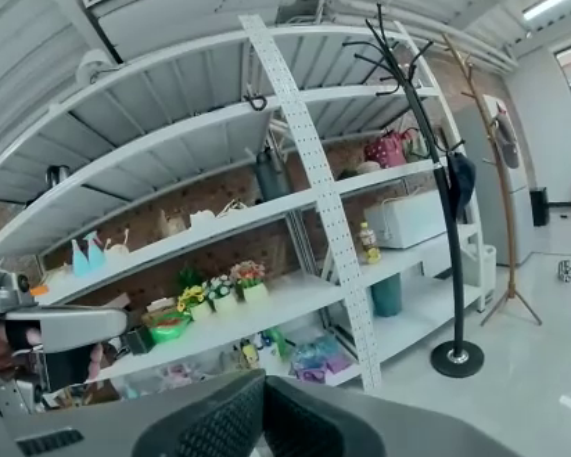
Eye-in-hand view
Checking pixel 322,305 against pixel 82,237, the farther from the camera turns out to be pixel 82,237.
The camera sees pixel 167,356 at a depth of 68.0 centimetres.
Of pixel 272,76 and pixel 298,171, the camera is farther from pixel 298,171.
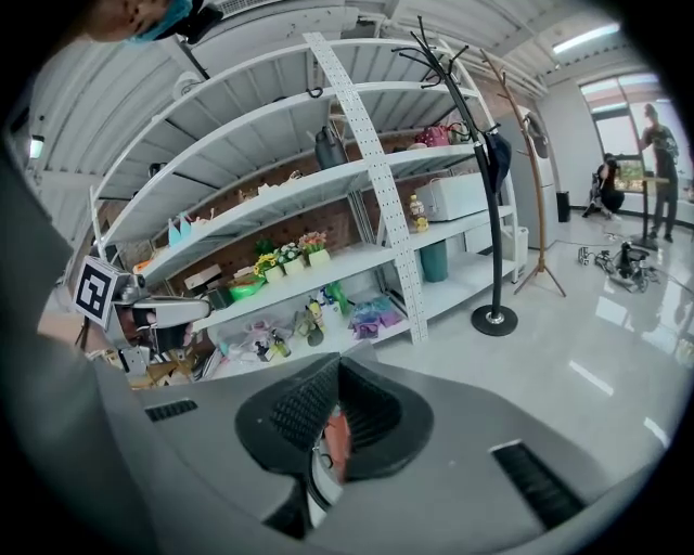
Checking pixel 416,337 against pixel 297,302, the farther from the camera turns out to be pixel 297,302.
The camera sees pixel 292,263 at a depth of 94.6 centimetres.
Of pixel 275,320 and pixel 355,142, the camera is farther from pixel 275,320.
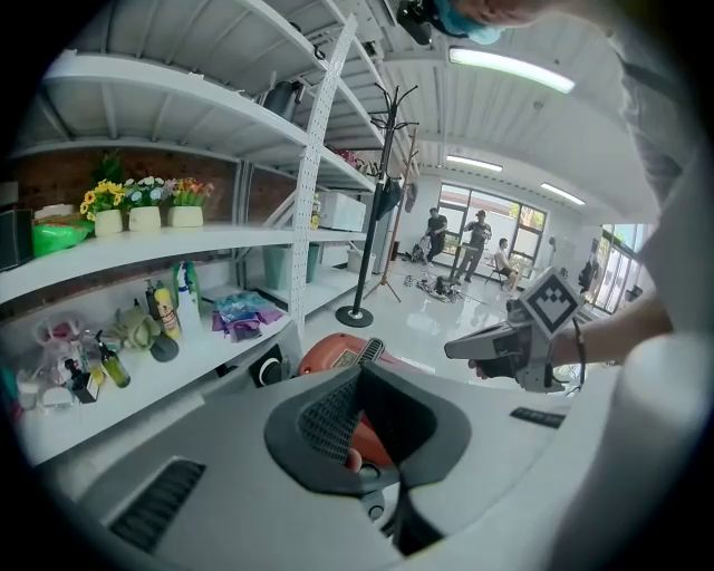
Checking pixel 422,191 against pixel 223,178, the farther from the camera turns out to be pixel 422,191.
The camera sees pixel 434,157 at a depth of 358.6 centimetres.
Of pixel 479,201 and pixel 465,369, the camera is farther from pixel 479,201.
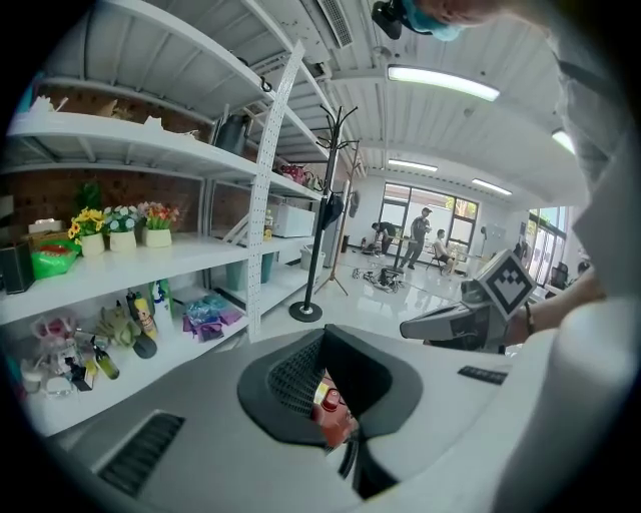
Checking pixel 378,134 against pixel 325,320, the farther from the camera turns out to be pixel 378,134.
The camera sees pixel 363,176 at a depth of 462.2 centimetres.
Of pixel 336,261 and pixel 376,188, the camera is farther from pixel 376,188.
